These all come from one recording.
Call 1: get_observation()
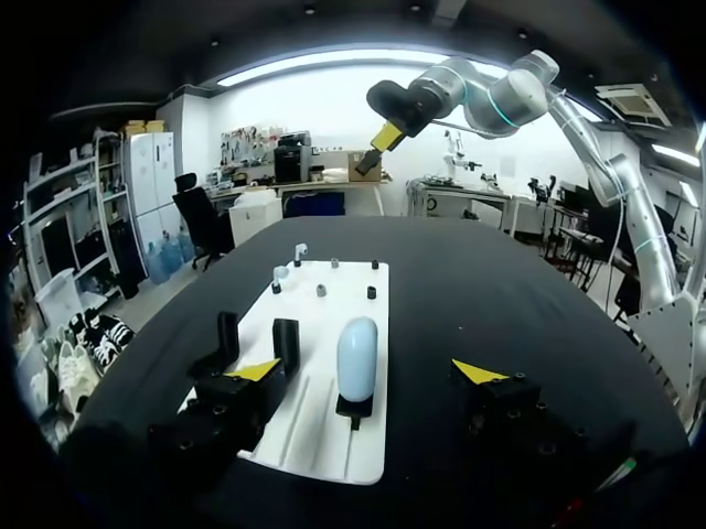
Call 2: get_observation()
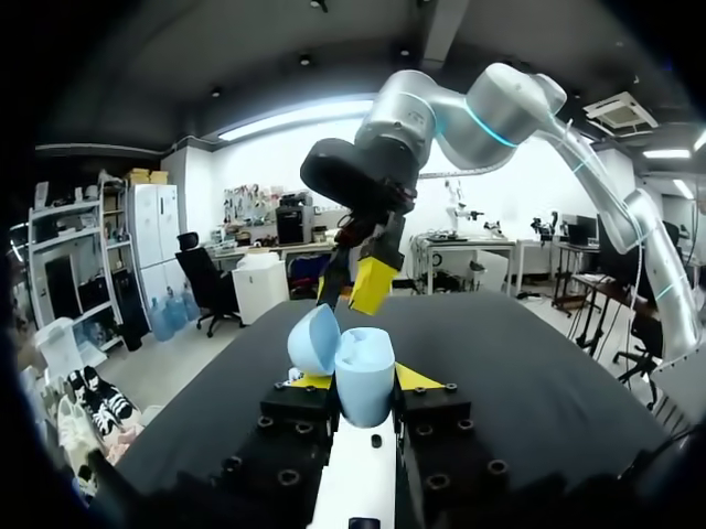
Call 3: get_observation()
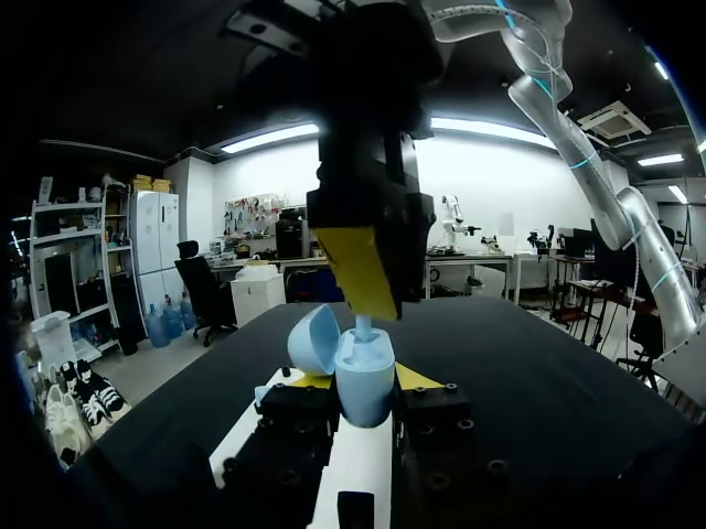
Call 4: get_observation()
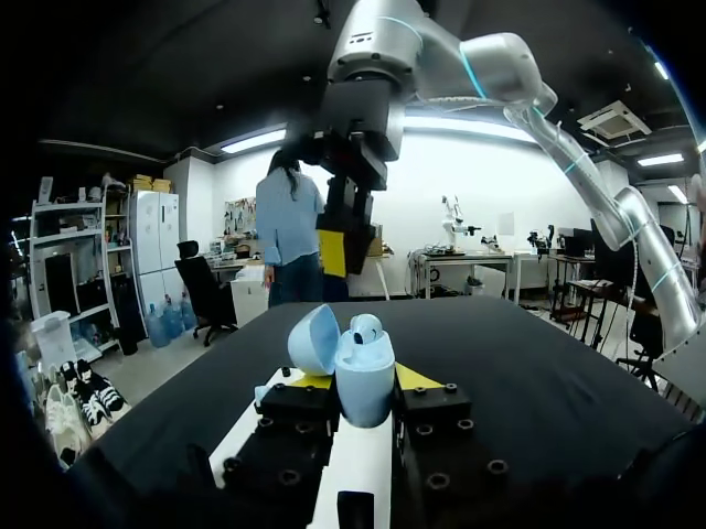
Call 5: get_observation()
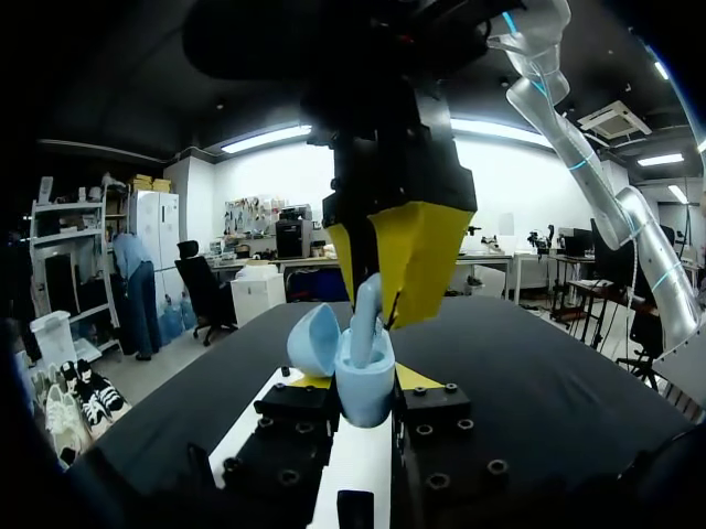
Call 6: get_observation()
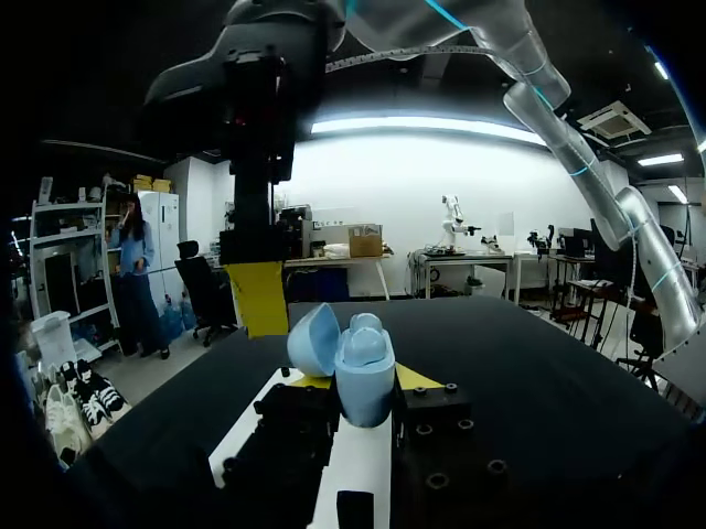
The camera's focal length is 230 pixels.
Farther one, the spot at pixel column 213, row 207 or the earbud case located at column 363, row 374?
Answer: the spot at pixel column 213, row 207
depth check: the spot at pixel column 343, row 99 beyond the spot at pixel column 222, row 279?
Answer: No
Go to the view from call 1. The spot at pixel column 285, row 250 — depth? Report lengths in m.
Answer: Around 0.44 m.
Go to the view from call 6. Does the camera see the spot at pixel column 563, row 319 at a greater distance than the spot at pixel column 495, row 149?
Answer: No
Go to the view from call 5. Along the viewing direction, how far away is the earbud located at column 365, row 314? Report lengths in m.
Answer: Maybe 0.10 m.
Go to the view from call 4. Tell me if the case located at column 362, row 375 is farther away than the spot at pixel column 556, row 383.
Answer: No
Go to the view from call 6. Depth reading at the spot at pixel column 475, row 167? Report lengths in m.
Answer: It's 2.78 m away.
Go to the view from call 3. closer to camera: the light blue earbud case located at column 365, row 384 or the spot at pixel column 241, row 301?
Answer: The light blue earbud case located at column 365, row 384 is closer.
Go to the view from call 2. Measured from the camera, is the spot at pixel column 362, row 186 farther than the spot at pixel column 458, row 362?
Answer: No
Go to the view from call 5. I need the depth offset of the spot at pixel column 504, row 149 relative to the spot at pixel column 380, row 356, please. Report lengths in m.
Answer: The spot at pixel column 504, row 149 is 2.60 m farther back.
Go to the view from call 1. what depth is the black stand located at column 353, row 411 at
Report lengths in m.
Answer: Depth: 0.12 m.
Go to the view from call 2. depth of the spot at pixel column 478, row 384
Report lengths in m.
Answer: Looks like 0.28 m.
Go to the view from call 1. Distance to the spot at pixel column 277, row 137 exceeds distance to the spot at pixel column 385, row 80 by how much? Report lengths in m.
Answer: by 2.32 m
